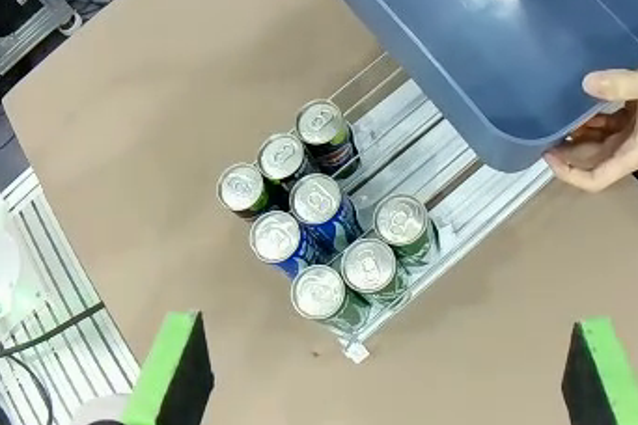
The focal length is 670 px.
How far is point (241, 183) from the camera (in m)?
0.689
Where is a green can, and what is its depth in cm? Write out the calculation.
Pixel: (321, 297)
Endpoints: (310, 320), (345, 286)
Size in the image = √((345 − 310)² + (320 − 286)²) = 49 px
Physical size ≈ 4.6 cm
Depth = focal length × physical size / size in the image = 670 × 4.6 / 49 = 62.9 cm
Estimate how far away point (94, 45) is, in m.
0.960
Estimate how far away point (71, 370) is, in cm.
91.1
